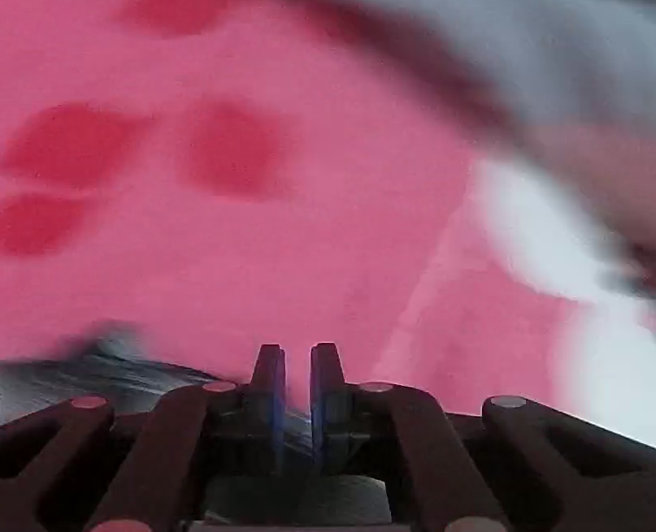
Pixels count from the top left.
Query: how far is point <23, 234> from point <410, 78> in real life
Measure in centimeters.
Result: 16.7 cm
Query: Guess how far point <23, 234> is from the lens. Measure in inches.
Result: 7.4 in
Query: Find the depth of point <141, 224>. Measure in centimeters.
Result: 20.1 cm
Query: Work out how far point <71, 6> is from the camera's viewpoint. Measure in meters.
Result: 0.229 m
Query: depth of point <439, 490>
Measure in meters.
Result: 0.069 m
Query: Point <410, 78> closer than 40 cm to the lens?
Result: Yes
